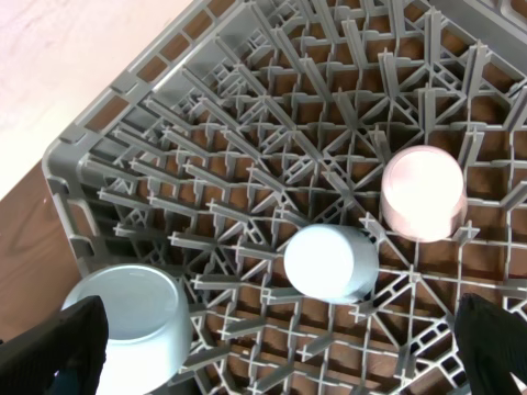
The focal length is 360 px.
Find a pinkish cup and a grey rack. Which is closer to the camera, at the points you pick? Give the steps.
Pinkish cup: at (423, 191), depth ≈ 26.1 cm
Grey rack: at (264, 146), depth ≈ 42.6 cm
Comparison: 26.1 < 42.6
Answer: pinkish cup
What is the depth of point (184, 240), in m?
0.367
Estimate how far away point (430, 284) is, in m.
0.332
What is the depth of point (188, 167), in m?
0.365
